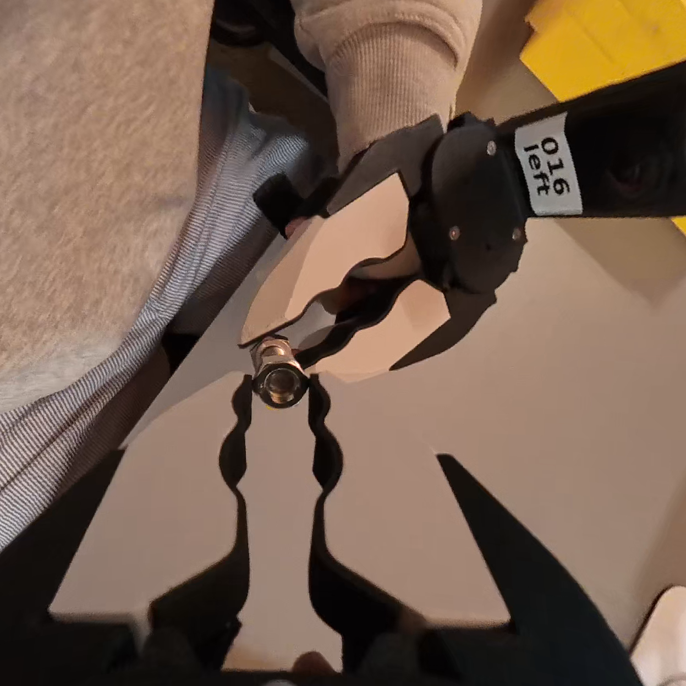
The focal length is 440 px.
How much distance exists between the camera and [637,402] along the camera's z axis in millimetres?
443

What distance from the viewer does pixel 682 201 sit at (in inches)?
6.55

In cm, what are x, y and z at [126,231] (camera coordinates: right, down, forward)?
(-13.5, -6.7, 26.9)

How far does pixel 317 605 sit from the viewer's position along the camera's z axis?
0.07m

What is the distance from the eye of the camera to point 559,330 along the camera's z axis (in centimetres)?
41.3

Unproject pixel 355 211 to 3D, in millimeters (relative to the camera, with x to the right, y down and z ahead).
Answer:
(3, -48, 181)

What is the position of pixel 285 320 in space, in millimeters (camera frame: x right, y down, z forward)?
(-23, -7, 166)

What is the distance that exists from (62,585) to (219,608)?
0.02 m

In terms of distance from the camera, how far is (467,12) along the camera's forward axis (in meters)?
0.28

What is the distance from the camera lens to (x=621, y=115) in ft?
0.56

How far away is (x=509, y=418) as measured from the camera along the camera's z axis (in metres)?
0.39

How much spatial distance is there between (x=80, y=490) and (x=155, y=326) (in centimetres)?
30.8

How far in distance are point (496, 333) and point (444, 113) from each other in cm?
17.4

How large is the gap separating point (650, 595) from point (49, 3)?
2.030 ft

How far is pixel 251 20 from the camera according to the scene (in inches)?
12.56

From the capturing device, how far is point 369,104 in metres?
0.28
